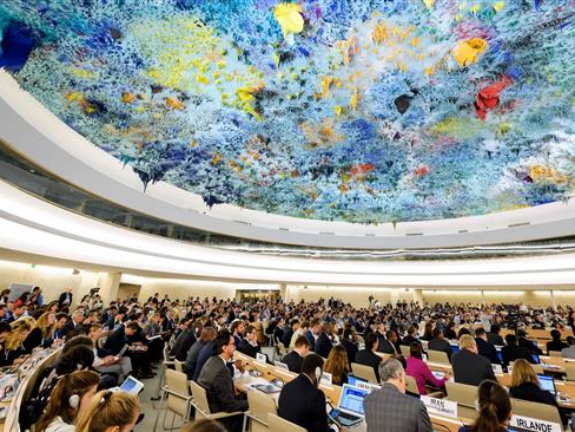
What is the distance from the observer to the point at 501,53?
4.48 m

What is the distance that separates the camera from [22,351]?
5.93m

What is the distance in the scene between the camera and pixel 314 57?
5040 mm

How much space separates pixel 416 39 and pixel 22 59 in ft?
20.4

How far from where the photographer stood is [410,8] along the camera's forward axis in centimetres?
415

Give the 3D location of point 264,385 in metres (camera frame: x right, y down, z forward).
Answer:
(-0.29, 2.38, 4.34)

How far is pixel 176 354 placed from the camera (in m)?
6.43

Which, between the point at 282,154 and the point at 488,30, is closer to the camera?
the point at 488,30

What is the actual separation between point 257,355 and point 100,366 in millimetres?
2732

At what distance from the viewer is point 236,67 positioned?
544 centimetres

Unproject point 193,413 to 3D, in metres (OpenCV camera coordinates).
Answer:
(-1.42, 3.07, 4.93)

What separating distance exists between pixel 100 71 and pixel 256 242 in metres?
11.4

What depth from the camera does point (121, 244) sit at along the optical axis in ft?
40.4

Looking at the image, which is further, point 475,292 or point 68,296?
point 475,292

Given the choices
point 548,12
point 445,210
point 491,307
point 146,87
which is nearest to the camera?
point 548,12

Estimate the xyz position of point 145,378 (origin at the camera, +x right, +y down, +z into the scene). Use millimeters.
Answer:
(-3294, 3842, 7663)

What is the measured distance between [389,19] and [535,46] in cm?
236

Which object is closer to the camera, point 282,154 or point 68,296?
point 282,154

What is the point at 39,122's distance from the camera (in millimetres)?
7068

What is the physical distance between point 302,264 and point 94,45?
15579 millimetres

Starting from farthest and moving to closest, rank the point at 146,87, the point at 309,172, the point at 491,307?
the point at 491,307
the point at 309,172
the point at 146,87

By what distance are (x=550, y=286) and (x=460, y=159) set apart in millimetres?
11967

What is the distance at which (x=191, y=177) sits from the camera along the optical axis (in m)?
9.87
